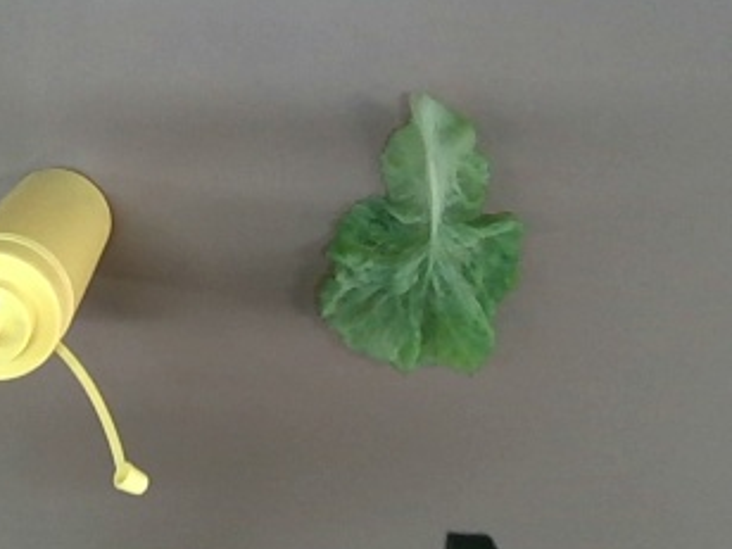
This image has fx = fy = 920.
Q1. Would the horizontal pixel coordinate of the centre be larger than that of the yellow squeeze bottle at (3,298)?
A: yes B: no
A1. A

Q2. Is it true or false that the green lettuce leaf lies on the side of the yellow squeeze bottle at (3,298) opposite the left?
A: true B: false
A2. A

